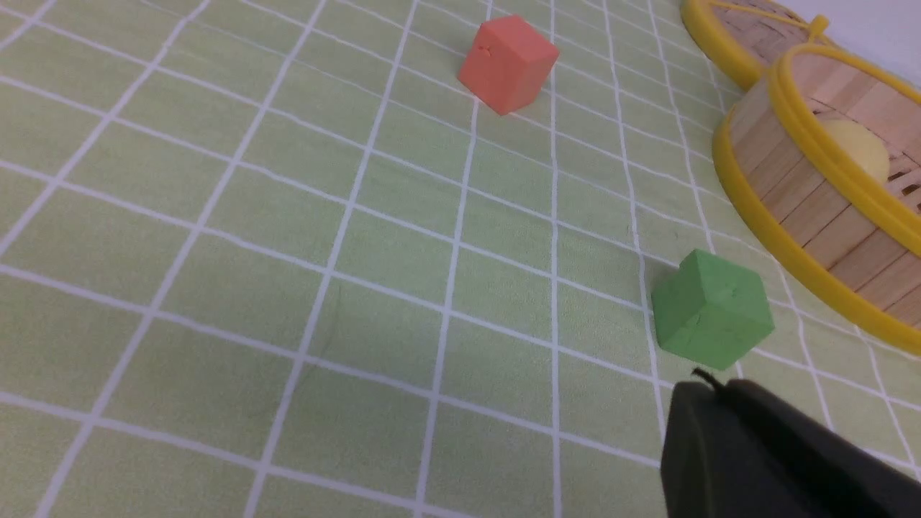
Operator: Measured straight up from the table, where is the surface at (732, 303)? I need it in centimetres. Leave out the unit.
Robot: 3.4
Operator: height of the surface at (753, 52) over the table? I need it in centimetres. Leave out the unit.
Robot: 2.1
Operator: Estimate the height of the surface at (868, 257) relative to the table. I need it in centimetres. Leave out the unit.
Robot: 3.7
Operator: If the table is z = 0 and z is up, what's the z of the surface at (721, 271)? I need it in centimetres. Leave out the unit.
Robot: 3.4
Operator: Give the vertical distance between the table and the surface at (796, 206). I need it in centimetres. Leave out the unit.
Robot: 3.0
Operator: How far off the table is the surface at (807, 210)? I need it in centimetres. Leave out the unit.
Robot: 3.3
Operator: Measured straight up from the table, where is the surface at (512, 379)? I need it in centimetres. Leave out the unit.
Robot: 0.0
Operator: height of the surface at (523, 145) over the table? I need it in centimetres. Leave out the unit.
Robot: 0.0
